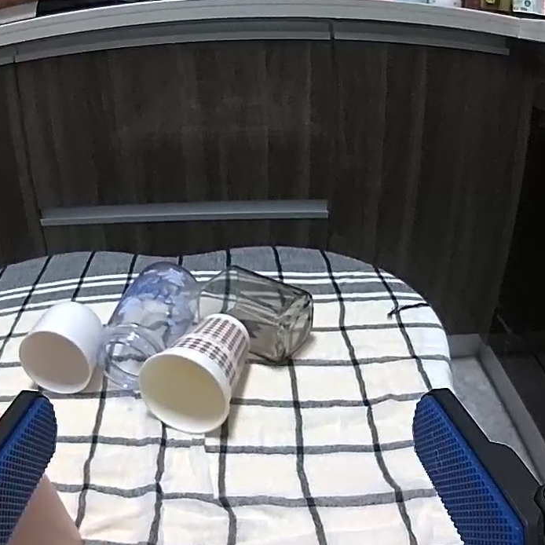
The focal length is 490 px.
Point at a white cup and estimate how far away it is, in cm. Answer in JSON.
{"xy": [59, 352], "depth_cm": 39.0}
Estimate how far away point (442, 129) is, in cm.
85.1
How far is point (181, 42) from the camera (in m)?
0.792
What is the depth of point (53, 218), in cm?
95.9
